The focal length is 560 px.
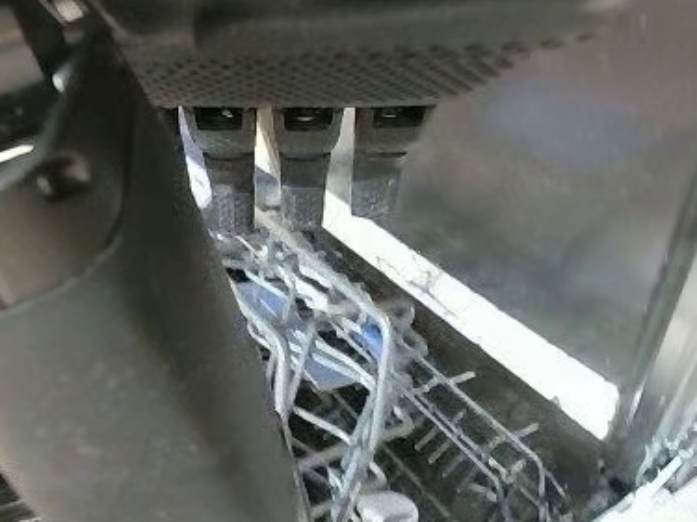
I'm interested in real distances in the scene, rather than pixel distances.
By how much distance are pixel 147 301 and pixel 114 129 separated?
17mm

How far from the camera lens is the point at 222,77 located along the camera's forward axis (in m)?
0.078

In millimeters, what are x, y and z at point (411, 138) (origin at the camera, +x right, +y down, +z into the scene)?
(15, -30, 147)

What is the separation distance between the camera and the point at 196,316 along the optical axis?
0.064m

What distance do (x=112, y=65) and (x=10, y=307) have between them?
0.025 meters

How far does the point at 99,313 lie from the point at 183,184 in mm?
21

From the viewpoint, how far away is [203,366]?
6.5 centimetres

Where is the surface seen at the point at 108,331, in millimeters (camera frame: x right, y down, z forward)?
(-24, 7, 54)

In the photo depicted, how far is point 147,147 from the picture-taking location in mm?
58

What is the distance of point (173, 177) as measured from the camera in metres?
0.064

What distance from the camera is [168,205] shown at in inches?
2.37

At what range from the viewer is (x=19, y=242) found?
0.151 feet

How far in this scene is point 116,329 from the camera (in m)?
0.054

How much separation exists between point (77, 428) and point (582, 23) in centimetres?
7.0

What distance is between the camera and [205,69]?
7.6 cm

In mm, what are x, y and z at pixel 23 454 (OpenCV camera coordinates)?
(-38, 23, 59)

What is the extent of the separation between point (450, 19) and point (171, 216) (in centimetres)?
3.8
